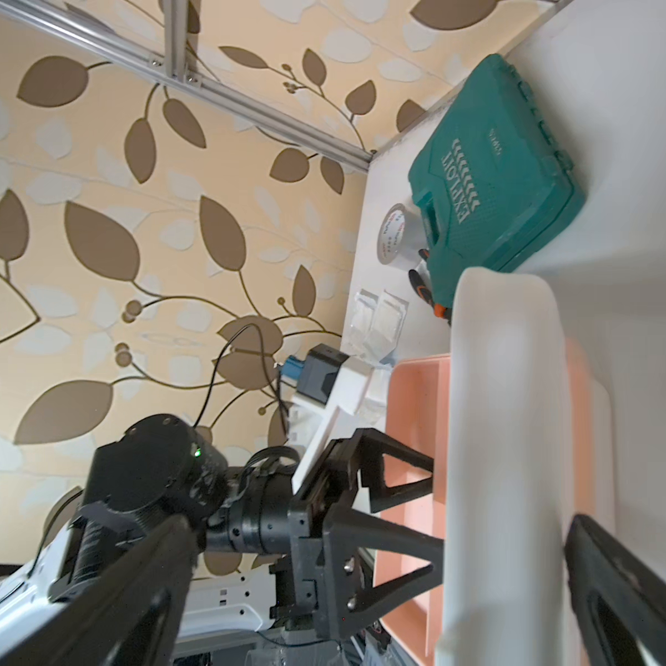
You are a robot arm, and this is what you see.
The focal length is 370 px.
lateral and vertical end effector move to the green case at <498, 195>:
right: 13 centimetres / up: 3 centimetres
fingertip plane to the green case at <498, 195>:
35 centimetres
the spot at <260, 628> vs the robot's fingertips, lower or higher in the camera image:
lower
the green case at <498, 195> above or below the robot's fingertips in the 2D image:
above
